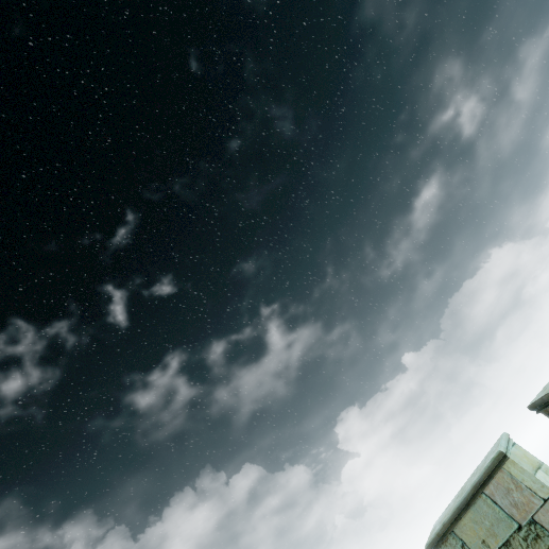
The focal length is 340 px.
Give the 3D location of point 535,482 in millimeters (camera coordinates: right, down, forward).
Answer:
(3638, 2942, 4643)

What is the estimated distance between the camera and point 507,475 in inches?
192

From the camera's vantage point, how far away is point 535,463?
4.95m

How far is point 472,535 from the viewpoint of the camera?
5.15 meters

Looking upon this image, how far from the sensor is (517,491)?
15.7ft

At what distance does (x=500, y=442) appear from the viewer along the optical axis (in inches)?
203

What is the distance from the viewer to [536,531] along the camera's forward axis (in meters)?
4.59

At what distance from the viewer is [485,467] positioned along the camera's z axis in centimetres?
503

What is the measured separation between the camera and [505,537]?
484 centimetres

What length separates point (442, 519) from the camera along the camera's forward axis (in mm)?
5625

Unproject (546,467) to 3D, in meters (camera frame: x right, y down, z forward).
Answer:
(4.01, 2.90, 4.94)
